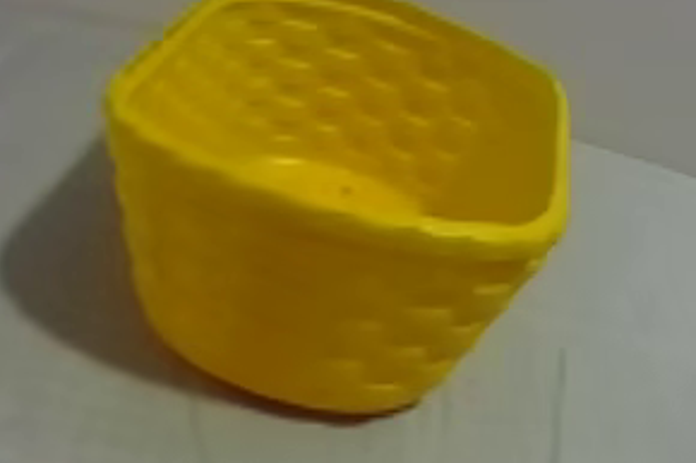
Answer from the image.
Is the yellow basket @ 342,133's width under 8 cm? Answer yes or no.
No
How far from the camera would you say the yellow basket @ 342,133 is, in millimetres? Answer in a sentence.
The yellow basket @ 342,133 lies at roughly 546 mm from the camera.
